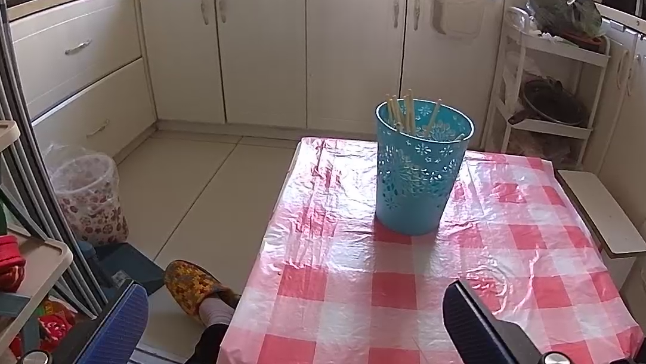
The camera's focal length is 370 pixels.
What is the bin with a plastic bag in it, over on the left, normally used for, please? It is normally used for holding rubbish until it is thrown away.
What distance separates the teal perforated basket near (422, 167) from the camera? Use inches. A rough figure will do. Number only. 17
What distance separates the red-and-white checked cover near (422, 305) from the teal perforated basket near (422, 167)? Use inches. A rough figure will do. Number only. 7
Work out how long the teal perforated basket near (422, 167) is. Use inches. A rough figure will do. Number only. 8
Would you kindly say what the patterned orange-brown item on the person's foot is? It is a slipper.
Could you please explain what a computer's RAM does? RAM temporarily holds the data and programs that the computer is currently using.
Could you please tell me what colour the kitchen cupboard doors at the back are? The cupboard doors are white or off-white.
